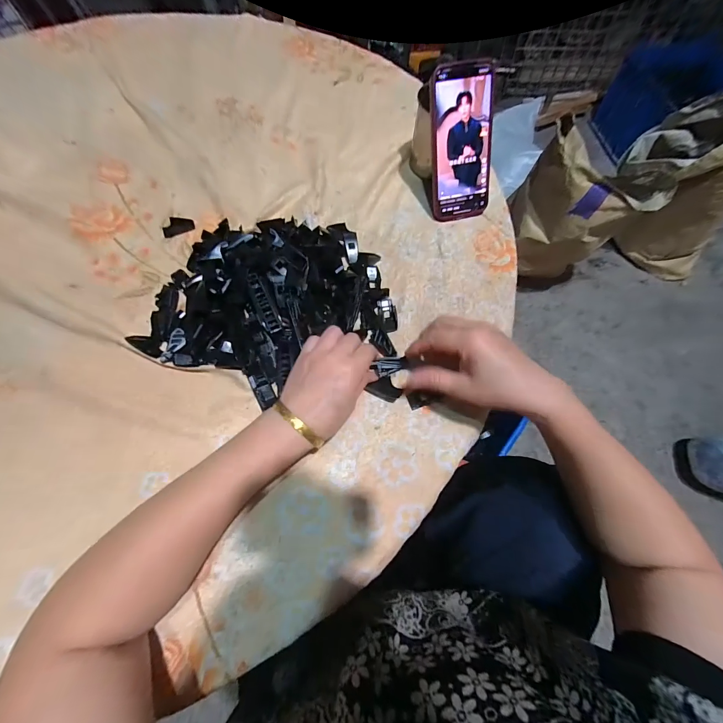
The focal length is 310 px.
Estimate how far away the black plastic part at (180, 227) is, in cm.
43.1
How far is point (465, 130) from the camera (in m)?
0.39
